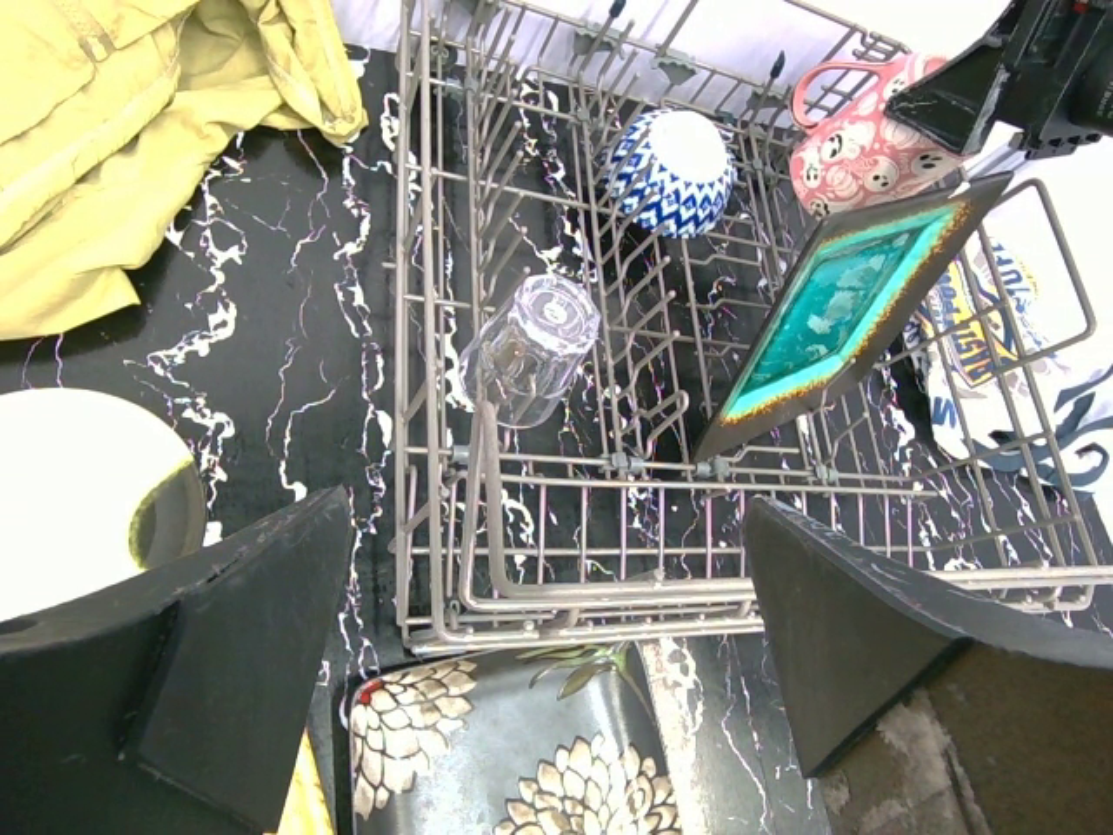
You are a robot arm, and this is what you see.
Is the width of the blue patterned bowl seen at 686,183 over 200 millimetres? Return a boolean. False
one word, left or right: which side of the blue patterned bowl seen at 686,183 is the pink cup on in the picture? right
On screen, must the pink cup move down or up to reach the dish rack seen at 613,543? down
